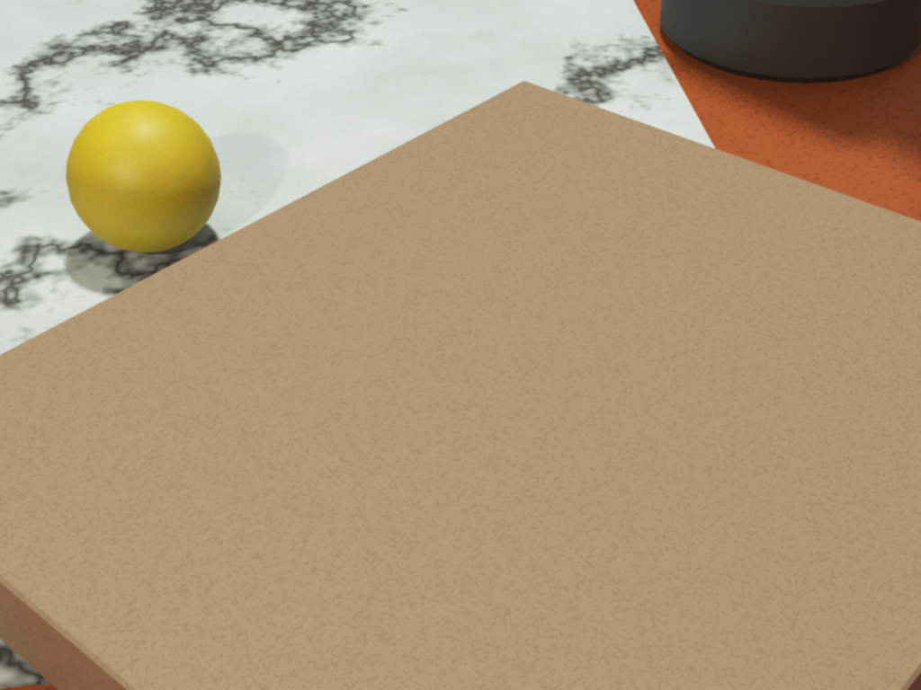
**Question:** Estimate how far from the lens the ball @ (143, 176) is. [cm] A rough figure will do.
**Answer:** 38 cm.

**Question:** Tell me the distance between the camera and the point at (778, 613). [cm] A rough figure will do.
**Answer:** 26 cm.

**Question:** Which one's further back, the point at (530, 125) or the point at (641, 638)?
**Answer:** The point at (530, 125).

